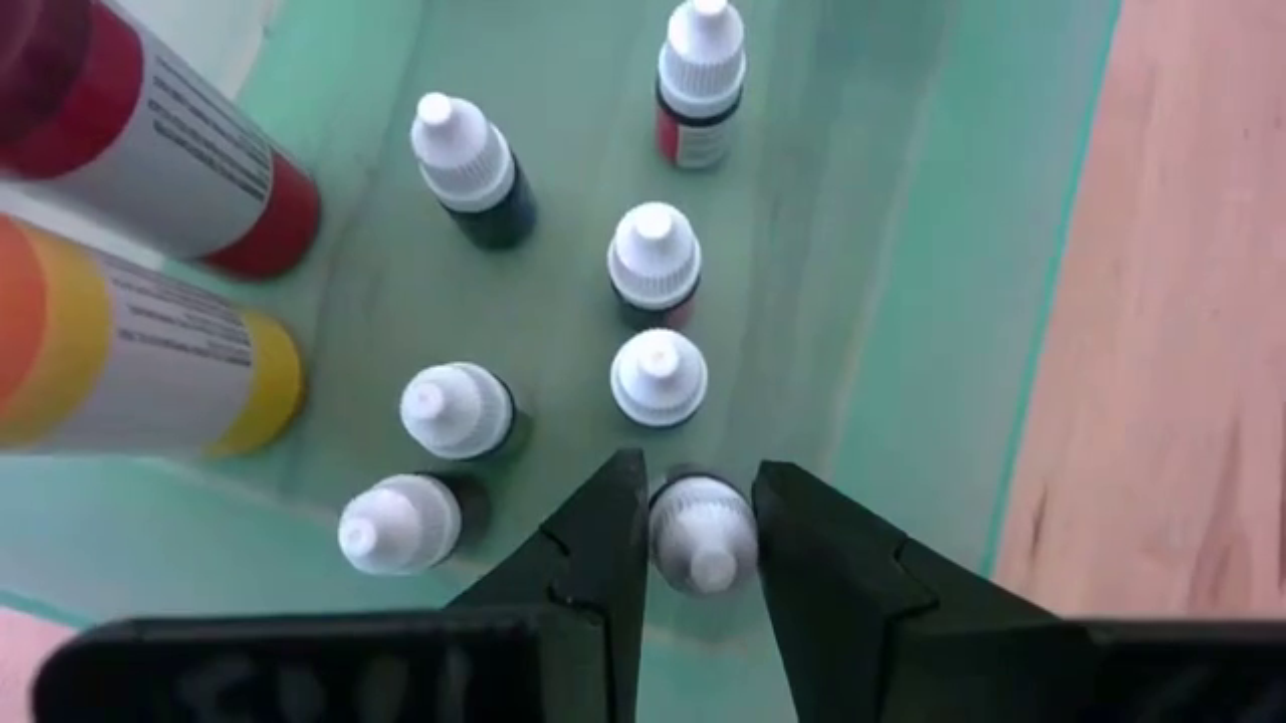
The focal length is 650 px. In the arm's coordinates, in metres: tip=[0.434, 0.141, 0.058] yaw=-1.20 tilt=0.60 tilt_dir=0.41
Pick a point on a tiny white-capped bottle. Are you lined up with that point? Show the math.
Tiny white-capped bottle: pixel (654, 250)
Where the gripper would land if it went straight down: (708, 480)
Offset right in the picture ≈ -0.010 m
Offset up in the picture ≈ 0.038 m
Picture right, in the arm's axes = (cos(yaw), sin(yaw)) = (cos(-1.20), sin(-1.20)) = (0.362, -0.932)
Picture up, in the arm's axes = (-sin(yaw), cos(yaw)) = (0.932, 0.362)
Move = offset right · picture right + offset up · picture up = -0.010 · (0.362, -0.932) + 0.038 · (0.932, 0.362) = (0.032, 0.023) m
Goal = tip + move = (0.434, 0.141) + (0.032, 0.023) = (0.466, 0.164) m
Length of the move = √(0.032² + 0.023²) = 0.039 m
Lined up (within 0.02 m)? 0.039 ≥ 0.02, so no
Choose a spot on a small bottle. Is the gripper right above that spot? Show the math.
Small bottle: pixel (471, 169)
Where the gripper would land if it went straight down: (708, 480)
Offset right in the picture ≈ -0.043 m
Offset up in the picture ≈ 0.055 m
Picture right, in the arm's axes = (cos(yaw), sin(yaw)) = (cos(-1.20), sin(-1.20)) = (0.362, -0.932)
Picture up, in the arm's axes = (-sin(yaw), cos(yaw)) = (0.932, 0.362)
Move = offset right · picture right + offset up · picture up = -0.043 · (0.362, -0.932) + 0.055 · (0.932, 0.362) = (0.036, 0.060) m
Goal = tip + move = (0.434, 0.141) + (0.036, 0.060) = (0.470, 0.201) m
Length of the move = √(0.036² + 0.060²) = 0.070 m
Lined up (within 0.02 m)? 0.070 ≥ 0.02, so no
